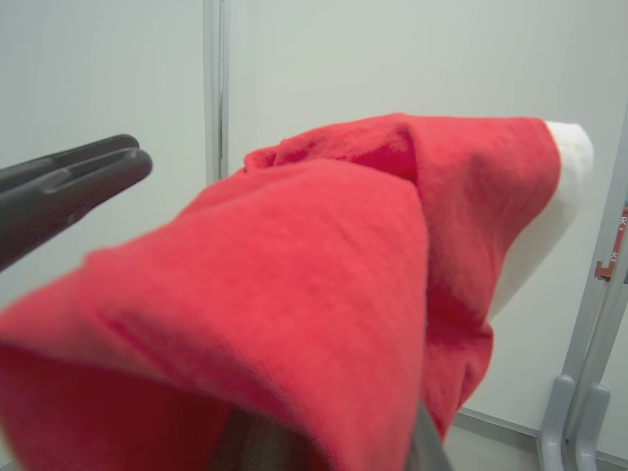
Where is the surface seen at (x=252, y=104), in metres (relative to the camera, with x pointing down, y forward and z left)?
(-0.373, 0.915, 0.177)

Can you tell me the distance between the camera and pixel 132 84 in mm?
797

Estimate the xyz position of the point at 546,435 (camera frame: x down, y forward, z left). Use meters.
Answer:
(0.446, 0.690, -0.518)

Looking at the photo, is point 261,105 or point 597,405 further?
point 261,105

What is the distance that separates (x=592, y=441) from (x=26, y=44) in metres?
1.50

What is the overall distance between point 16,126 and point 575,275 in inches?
49.48

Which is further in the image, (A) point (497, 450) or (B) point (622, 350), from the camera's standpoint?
(A) point (497, 450)

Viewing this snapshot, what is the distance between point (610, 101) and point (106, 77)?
1.10m

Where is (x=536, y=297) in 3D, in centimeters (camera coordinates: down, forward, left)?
(13.5, 68.5, -48.2)

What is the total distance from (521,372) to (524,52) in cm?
69.1

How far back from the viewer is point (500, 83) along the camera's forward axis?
25.72 inches

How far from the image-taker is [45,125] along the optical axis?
2.353ft

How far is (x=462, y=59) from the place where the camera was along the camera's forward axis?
26.65 inches

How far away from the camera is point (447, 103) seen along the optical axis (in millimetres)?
703

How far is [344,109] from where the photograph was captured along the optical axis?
804 millimetres

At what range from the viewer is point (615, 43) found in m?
0.56

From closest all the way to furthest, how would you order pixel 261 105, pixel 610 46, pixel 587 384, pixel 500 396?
pixel 610 46, pixel 587 384, pixel 500 396, pixel 261 105

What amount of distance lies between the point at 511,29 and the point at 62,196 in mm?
823

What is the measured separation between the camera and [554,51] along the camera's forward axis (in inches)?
23.83

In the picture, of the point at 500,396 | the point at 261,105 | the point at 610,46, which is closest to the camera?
the point at 610,46

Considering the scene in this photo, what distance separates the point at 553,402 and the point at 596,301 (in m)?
0.24

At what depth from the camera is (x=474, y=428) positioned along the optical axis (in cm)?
80.2

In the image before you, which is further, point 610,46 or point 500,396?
point 500,396
